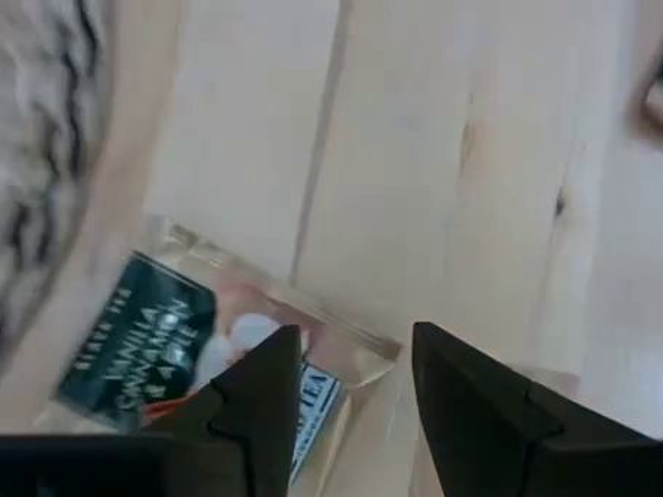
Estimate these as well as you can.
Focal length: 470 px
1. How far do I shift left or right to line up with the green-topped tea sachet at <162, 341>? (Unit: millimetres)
Left: 50mm
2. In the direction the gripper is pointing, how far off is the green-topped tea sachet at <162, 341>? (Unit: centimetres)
1.2cm
